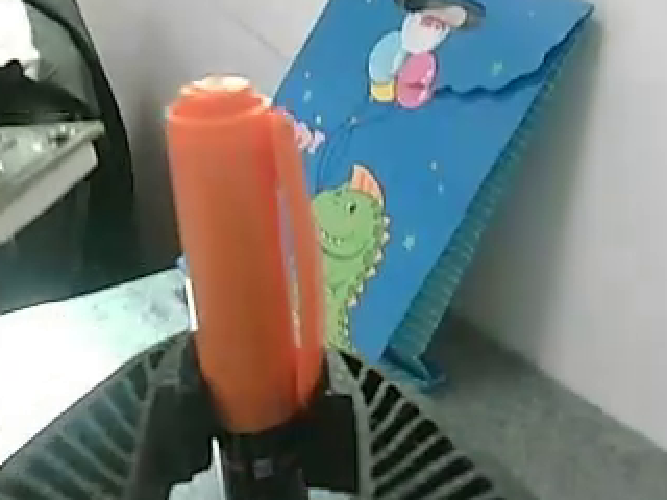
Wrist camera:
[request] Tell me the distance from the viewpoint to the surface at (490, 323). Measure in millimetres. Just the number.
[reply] 614
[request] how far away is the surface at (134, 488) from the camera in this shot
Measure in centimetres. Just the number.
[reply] 9.8
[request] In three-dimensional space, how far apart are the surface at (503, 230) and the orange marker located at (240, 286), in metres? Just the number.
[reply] 0.487
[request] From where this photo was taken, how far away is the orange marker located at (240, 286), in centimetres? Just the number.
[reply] 11.3
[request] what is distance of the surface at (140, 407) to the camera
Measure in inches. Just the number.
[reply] 4.4
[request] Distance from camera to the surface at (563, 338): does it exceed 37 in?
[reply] No.
